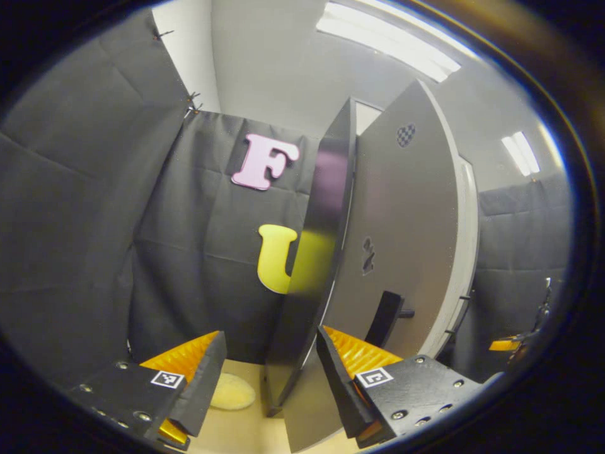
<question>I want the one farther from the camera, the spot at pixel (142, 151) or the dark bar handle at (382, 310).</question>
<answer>The more distant is the spot at pixel (142, 151).</answer>
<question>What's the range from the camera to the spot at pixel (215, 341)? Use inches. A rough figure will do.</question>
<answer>Estimated at 4 in.</answer>
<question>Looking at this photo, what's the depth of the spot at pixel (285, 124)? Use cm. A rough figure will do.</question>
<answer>About 245 cm from the camera.</answer>
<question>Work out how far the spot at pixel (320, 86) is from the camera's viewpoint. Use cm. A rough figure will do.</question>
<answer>166 cm, roughly.</answer>
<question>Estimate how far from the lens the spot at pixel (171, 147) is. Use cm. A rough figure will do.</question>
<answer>About 73 cm from the camera.</answer>
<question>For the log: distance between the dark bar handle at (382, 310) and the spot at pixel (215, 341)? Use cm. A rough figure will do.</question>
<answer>They're about 15 cm apart.</answer>
